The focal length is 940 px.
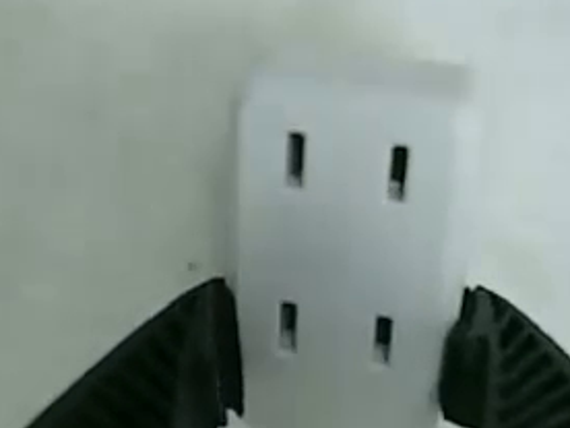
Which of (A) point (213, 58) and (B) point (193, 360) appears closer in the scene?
(B) point (193, 360)

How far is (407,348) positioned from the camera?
12.7 centimetres

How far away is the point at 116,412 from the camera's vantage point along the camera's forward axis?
0.355 feet

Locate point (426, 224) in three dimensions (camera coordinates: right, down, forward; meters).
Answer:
(0.018, 0.001, 0.120)

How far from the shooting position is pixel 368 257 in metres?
0.124

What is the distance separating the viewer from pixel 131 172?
17.1 cm

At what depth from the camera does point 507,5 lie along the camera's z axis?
0.145 m

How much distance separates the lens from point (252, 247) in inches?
5.02

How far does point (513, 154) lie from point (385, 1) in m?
0.033

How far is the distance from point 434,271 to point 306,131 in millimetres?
25

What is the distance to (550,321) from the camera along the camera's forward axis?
15.9 cm

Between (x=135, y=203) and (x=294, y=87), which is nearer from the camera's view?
(x=294, y=87)

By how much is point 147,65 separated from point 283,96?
52 mm

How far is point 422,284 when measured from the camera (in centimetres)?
12.3

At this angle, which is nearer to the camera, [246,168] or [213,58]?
[246,168]

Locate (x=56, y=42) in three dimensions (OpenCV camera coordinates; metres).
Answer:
(-0.040, -0.030, 0.167)

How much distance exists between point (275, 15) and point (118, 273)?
58mm

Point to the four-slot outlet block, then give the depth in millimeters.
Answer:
(345,207), 122 millimeters
